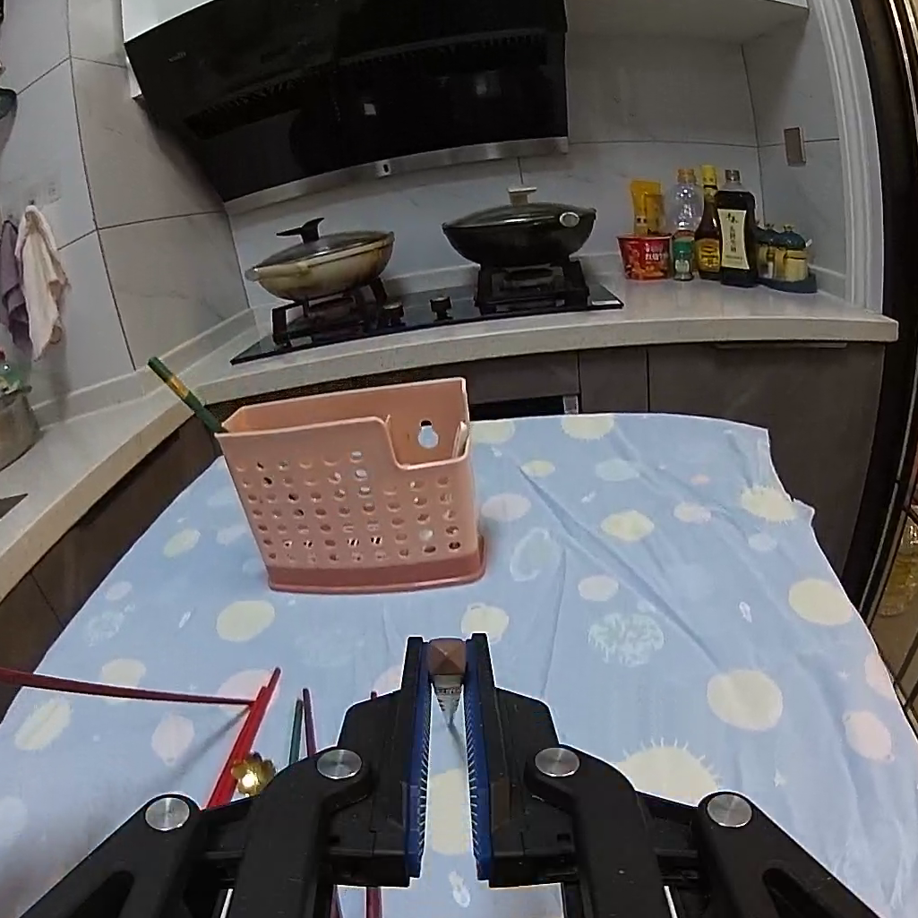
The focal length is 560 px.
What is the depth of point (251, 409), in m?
0.430
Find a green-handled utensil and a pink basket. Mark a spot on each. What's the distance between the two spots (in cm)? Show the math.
Green-handled utensil: pixel (194, 403), depth ≈ 36.4 cm
Pink basket: pixel (354, 484), depth ≈ 39.0 cm
Offset in the image plane ≈ 13.0 cm
Depth offset = 39.0 - 36.4 = 2.6 cm
Total distance = √(offset in the image plane² + depth offset²) = √(13.0² + 2.6²) = 13.3 cm
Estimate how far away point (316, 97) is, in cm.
95.3
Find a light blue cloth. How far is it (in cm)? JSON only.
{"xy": [657, 589], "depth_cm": 38.5}
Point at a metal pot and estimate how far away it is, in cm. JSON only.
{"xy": [518, 234], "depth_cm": 93.9}
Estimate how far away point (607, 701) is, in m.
0.311
